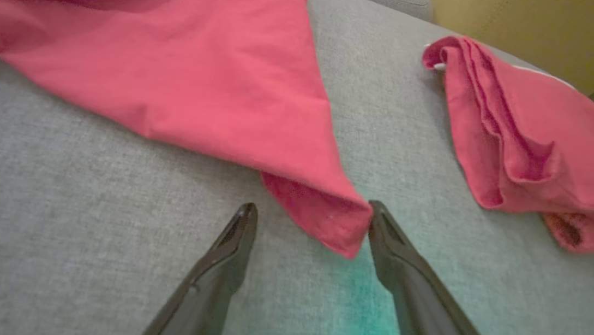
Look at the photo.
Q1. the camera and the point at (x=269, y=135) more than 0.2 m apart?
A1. No

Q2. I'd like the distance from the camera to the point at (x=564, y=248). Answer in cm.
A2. 13.9 cm

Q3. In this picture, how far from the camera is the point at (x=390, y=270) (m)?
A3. 0.078 m

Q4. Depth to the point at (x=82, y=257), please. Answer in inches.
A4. 3.4 in

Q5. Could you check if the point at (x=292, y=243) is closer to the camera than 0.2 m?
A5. Yes

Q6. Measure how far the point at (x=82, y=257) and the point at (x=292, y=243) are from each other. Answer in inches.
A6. 2.8 in

